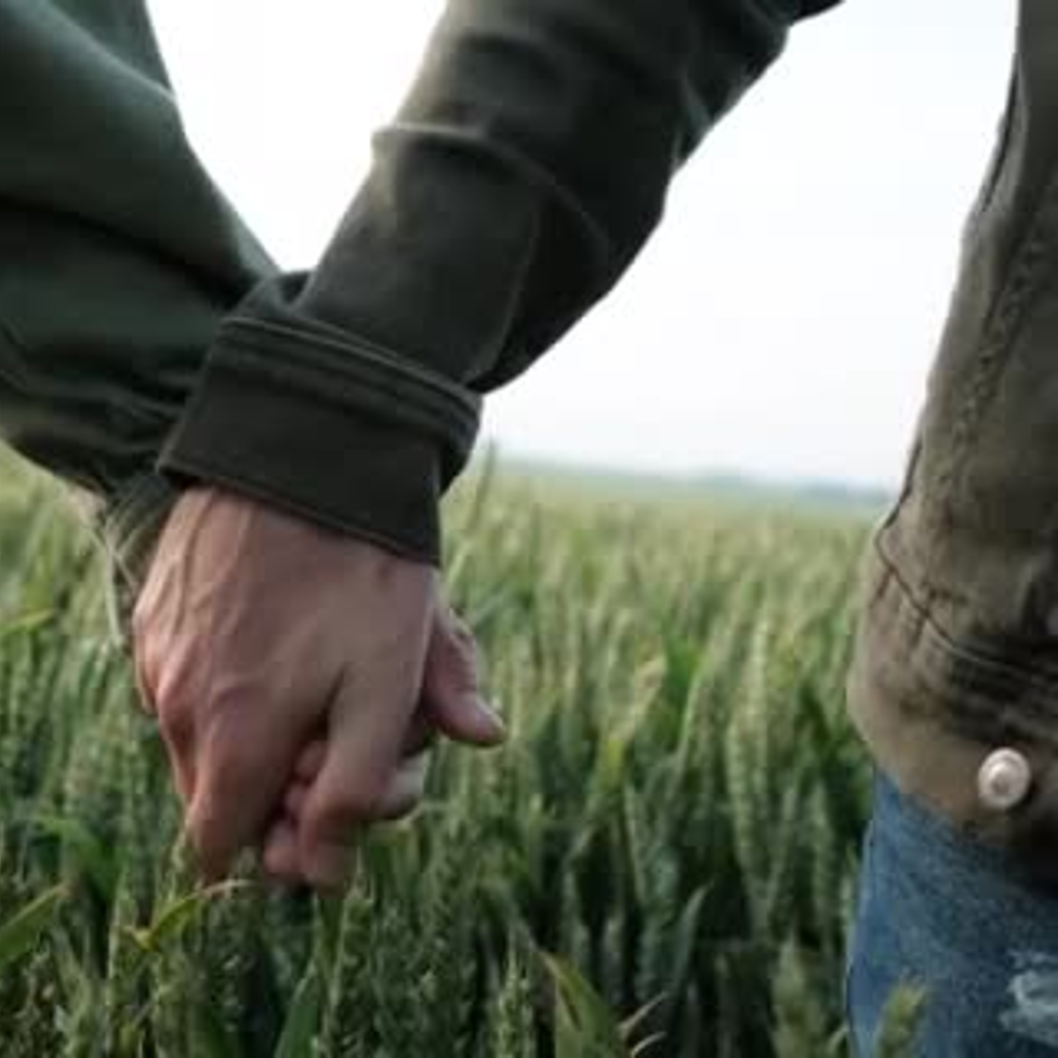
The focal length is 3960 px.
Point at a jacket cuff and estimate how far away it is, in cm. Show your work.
Pixel: (325, 424)
Edge pixels: (203, 371), (451, 481)
Span in pixels = √((451 − 203)² + (481 − 371)²) = 271 px
True span ≈ 8.8 cm
Distance = focal length × true span ÷ span in pixels = 3960 × 8.8 ÷ 271 = 128.6 cm
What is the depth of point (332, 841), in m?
1.312
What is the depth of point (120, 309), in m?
1.364
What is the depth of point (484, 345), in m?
1.312
